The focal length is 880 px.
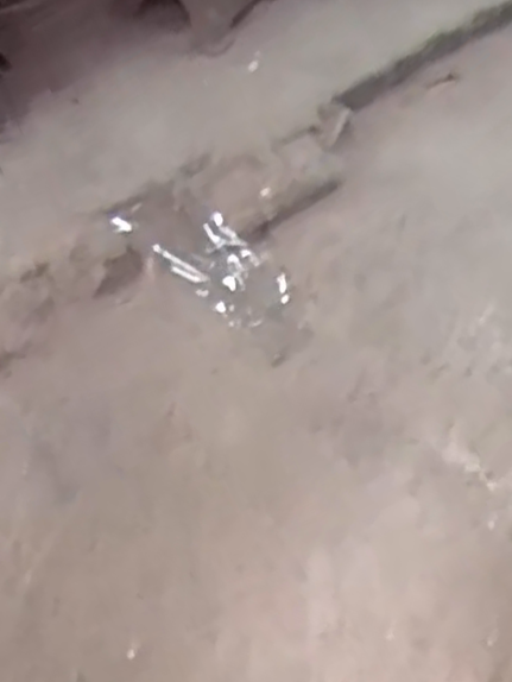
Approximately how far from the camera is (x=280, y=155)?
1.15 metres

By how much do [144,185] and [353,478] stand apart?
442mm

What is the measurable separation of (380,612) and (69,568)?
311 mm

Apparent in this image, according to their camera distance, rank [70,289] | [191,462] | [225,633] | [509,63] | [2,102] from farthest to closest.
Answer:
[509,63], [2,102], [70,289], [191,462], [225,633]

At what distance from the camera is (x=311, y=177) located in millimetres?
1152

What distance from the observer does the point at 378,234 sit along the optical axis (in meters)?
1.13

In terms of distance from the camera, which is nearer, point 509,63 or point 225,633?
point 225,633

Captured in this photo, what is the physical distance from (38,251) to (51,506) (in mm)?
308

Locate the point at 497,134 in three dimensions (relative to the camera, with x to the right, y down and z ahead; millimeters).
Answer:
(318, -270, 1239)

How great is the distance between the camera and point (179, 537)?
87.6 centimetres

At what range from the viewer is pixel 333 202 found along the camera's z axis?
115.0 centimetres

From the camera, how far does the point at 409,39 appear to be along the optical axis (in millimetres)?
1287

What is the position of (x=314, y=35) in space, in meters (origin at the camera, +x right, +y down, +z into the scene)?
(0.076, -0.410, 1.257)

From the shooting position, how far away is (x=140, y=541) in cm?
87.0

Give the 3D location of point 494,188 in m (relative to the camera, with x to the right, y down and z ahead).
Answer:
(0.300, -0.190, 1.172)

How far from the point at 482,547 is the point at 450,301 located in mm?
307

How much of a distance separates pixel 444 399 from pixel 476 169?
1.151 ft

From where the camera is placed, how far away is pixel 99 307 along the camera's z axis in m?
1.03

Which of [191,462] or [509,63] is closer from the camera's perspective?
[191,462]

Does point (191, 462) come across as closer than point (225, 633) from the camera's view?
No

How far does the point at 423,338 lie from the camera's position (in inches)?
40.98

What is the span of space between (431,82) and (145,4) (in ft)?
1.32

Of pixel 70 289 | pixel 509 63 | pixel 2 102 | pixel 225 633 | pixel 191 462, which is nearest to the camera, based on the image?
pixel 225 633
